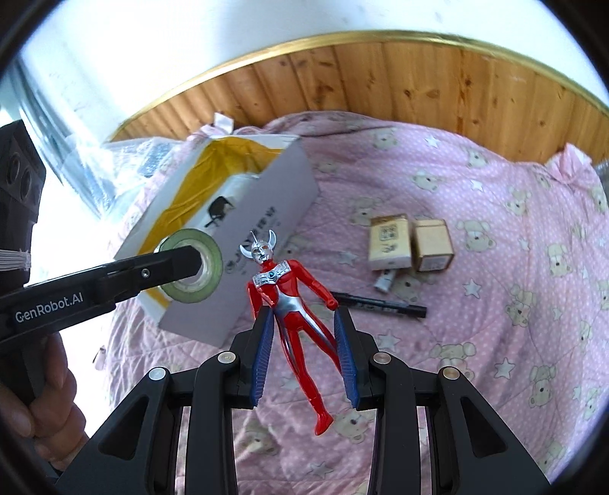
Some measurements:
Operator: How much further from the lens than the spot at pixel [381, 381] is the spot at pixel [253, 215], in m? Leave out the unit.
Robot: 0.217
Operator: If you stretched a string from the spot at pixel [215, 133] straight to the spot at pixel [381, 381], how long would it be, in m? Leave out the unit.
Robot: 0.666
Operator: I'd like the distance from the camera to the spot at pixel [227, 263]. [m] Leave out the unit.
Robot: 0.275
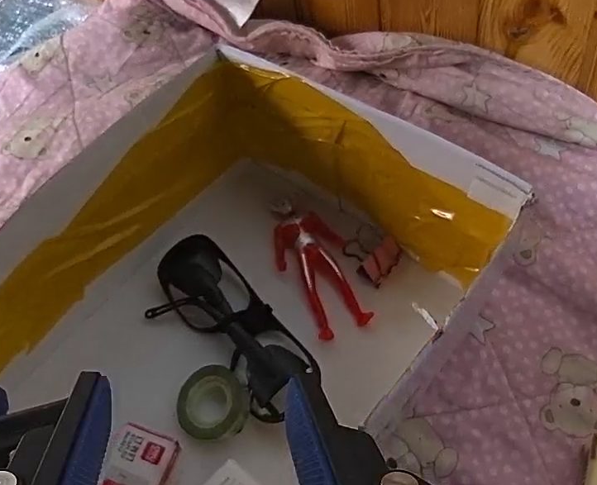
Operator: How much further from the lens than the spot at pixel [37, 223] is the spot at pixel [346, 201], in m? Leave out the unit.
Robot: 0.088
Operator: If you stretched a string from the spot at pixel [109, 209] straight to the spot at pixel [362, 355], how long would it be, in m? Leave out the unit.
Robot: 0.193
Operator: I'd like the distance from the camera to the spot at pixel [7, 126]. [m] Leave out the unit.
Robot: 0.462
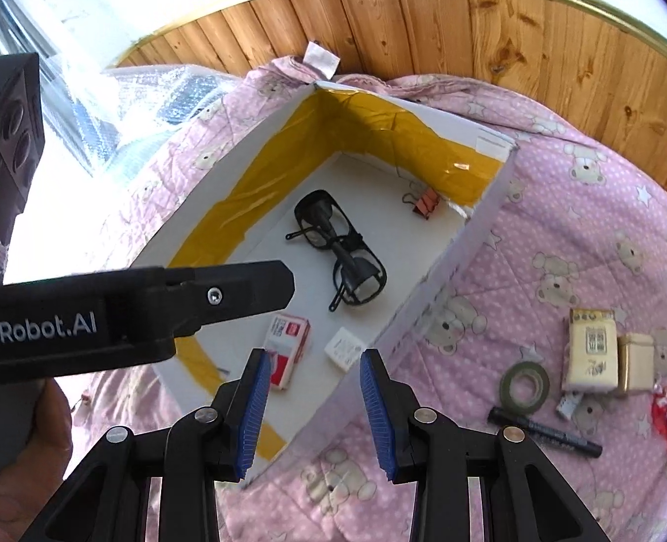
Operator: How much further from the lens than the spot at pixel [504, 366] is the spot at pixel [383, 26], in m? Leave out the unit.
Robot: 0.086
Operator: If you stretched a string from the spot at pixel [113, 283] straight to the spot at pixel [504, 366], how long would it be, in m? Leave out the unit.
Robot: 0.284
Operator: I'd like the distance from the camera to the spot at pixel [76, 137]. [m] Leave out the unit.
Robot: 0.662
